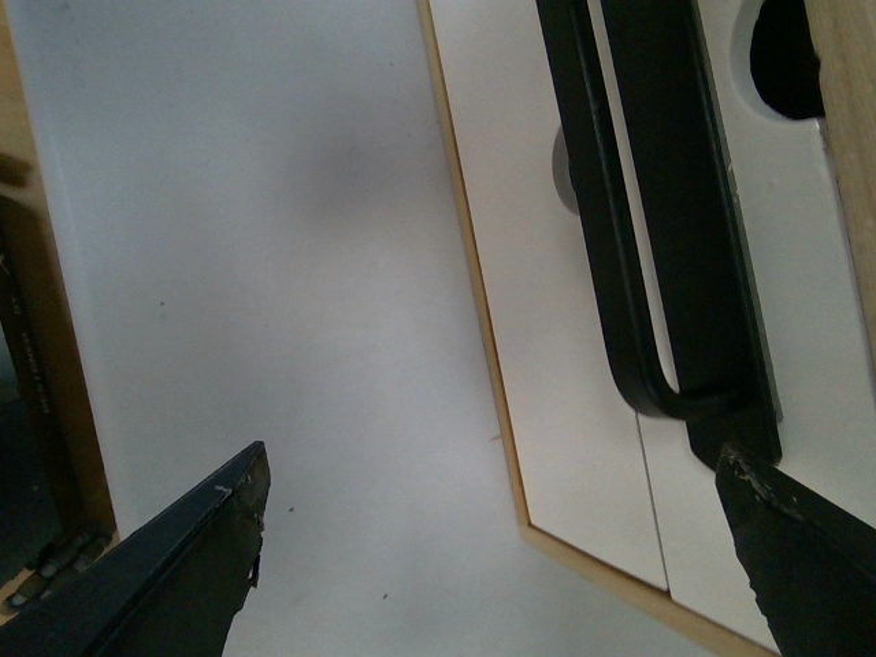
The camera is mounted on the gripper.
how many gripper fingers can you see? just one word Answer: two
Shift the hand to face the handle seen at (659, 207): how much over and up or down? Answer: Right by 5.4 cm, up by 2.4 cm.
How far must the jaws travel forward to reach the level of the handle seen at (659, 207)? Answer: 7.5 cm.
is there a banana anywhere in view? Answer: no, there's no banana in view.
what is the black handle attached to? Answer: it's attached to a white panel with light wood edging.
